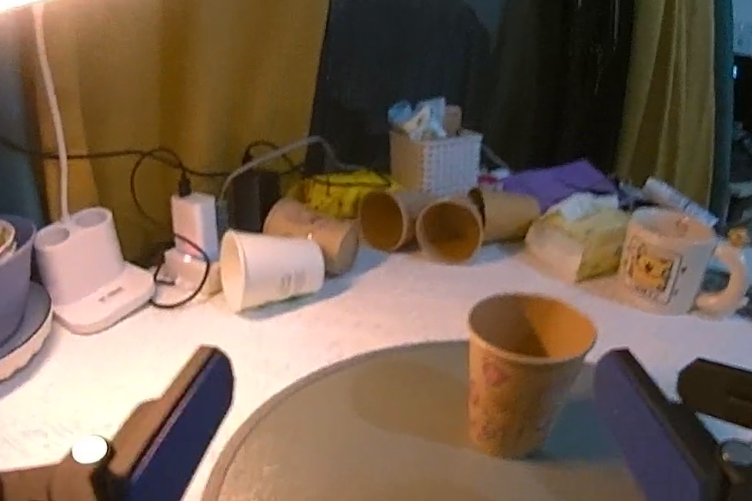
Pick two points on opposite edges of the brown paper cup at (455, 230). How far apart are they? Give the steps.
True span ≈ 7.5 cm
Endpoints: (416, 230), (482, 230)
Span in pixels = 482 − 416 = 66 px
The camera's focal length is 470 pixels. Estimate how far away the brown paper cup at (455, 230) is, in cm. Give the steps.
Distance from the camera = focal length × true span ÷ span in pixels = 470 × 7.5 ÷ 66 = 53.4 cm
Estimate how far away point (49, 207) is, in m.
0.354
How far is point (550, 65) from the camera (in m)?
1.202
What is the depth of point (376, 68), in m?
0.832
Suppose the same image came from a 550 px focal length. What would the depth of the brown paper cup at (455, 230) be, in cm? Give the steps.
Distance from the camera = focal length × true span ÷ span in pixels = 550 × 7.5 ÷ 66 = 62.5 cm
